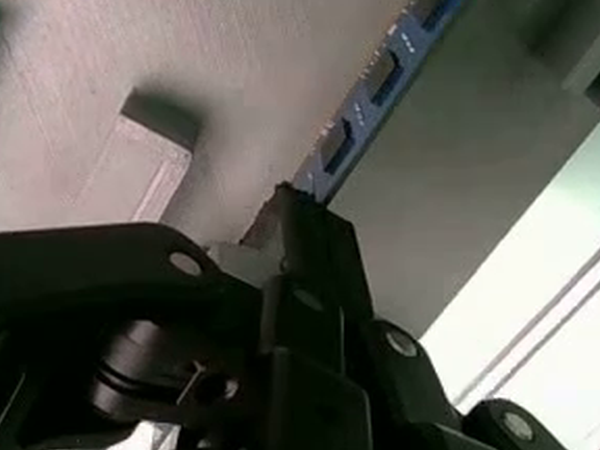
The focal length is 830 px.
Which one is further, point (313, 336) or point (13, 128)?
point (13, 128)

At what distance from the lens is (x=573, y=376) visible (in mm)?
220

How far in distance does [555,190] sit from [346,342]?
3.56 inches

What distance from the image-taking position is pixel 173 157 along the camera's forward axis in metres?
0.170

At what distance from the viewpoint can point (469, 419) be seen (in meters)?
0.122

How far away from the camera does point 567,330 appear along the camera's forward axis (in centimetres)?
21.3

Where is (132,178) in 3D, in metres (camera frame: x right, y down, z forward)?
(-0.036, -0.010, 0.175)

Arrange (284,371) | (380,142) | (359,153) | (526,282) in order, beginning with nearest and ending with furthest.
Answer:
(284,371), (359,153), (380,142), (526,282)

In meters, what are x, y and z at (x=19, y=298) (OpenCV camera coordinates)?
(-0.031, 0.008, 0.088)

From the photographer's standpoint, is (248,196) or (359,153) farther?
(248,196)

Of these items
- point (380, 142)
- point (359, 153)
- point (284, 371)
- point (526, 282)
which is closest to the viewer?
point (284, 371)

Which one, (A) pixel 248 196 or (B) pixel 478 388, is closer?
(A) pixel 248 196

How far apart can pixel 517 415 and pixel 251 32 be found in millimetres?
93

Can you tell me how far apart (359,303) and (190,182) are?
0.065m

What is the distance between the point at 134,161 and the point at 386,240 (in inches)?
2.40

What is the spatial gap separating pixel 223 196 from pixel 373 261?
39 mm

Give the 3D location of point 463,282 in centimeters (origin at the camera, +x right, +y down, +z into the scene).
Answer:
(3.9, 1.4, 20.0)

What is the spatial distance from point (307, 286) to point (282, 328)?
0.059ft

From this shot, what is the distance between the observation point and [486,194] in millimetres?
190

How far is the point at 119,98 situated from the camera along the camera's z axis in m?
0.176

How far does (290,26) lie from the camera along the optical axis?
0.171m

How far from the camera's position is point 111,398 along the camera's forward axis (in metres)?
0.104

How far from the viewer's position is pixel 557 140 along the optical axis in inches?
7.27
